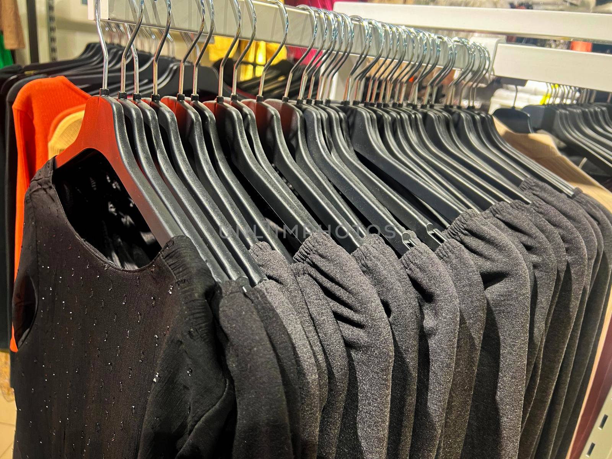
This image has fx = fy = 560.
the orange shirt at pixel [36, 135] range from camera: 32.8 in.
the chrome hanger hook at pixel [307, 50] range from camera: 28.6 in.
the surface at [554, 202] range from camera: 27.7 in.
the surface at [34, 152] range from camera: 34.3 in.
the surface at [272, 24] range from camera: 27.6 in.
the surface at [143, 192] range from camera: 20.7 in.
